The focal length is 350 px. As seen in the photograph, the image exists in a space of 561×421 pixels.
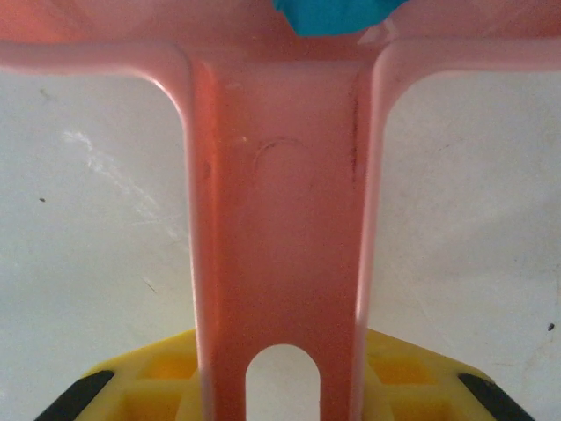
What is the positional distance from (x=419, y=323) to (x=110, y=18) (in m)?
0.112

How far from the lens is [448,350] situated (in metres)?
0.105

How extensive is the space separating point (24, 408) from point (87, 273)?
6.1 centimetres

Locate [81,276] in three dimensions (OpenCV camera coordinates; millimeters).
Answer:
(-58, 19, 99)

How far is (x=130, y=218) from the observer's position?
9.3cm

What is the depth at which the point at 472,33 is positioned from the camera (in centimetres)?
7.5

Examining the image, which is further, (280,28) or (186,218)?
(186,218)

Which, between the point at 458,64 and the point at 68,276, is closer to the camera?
the point at 458,64

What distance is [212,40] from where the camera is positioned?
74 mm

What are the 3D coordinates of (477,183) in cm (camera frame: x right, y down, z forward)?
(5.0, -0.7, 8.8)

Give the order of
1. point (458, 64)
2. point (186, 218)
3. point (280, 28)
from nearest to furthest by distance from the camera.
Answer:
1. point (458, 64)
2. point (280, 28)
3. point (186, 218)

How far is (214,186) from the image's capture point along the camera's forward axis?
5.3cm

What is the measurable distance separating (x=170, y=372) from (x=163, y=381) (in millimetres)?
13

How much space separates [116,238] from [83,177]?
0.018 meters

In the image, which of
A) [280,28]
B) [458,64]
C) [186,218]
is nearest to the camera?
[458,64]

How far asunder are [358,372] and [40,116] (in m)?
0.093

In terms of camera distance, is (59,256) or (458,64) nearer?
(458,64)

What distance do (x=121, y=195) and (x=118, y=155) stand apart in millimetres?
11

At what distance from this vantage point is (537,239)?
0.304 feet

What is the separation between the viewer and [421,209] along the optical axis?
90 mm

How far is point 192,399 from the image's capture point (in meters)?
0.056

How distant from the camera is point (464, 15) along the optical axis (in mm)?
74

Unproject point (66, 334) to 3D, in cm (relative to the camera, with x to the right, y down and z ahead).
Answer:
(-6.6, 3.8, 10.6)
